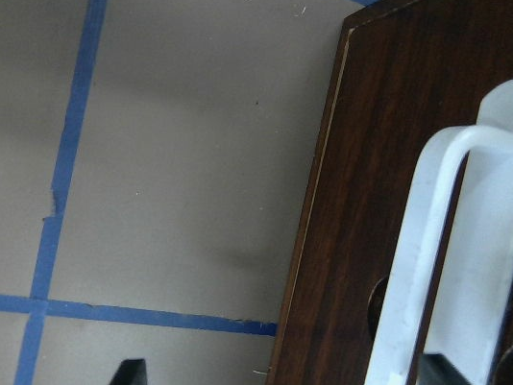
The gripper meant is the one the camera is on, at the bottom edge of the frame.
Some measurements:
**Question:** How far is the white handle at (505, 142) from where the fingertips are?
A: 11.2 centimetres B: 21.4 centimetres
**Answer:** A: 11.2 centimetres

